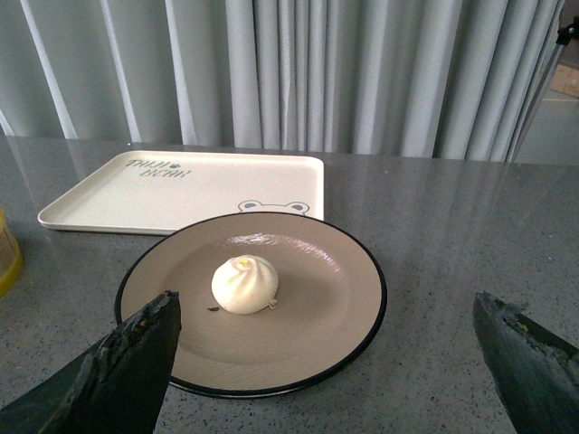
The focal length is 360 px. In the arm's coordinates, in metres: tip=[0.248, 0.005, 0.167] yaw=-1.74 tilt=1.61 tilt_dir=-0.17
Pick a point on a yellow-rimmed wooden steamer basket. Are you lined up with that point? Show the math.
Yellow-rimmed wooden steamer basket: pixel (11, 257)
Going straight down, the gripper lands: below the image
Gap right in the image ≈ -0.309 m
Gap up in the image ≈ 0.235 m
Image right, in the arm's axes = (cos(yaw), sin(yaw)) = (cos(-1.74), sin(-1.74)) = (-0.168, -0.986)
Image up, in the arm's axes = (-sin(yaw), cos(yaw)) = (0.986, -0.168)
Move = gap right × image right + gap up × image up = -0.309 × (-0.168, -0.986) + 0.235 × (0.986, -0.168) = (0.284, 0.265) m
Target = tip + move = (0.248, 0.005) + (0.284, 0.265) = (0.532, 0.270) m
Length of the move = √(0.284² + 0.265²) = 0.388 m
Lined up (within 0.02 m)? 0.388 ≥ 0.02, so no
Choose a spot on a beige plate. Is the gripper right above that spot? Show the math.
Beige plate: pixel (272, 352)
Going straight down, the gripper lands: below the image
Gap right in the image ≈ -0.027 m
Gap up in the image ≈ 0.124 m
Image right, in the arm's axes = (cos(yaw), sin(yaw)) = (cos(-1.74), sin(-1.74)) = (-0.168, -0.986)
Image up, in the arm's axes = (-sin(yaw), cos(yaw)) = (0.986, -0.168)
Move = gap right × image right + gap up × image up = -0.027 × (-0.168, -0.986) + 0.124 × (0.986, -0.168) = (0.127, 0.006) m
Target = tip + move = (0.248, 0.005) + (0.127, 0.006) = (0.375, 0.011) m
Length of the move = √(0.127² + 0.006²) = 0.127 m
Lined up (within 0.02 m)? 0.127 ≥ 0.02, so no
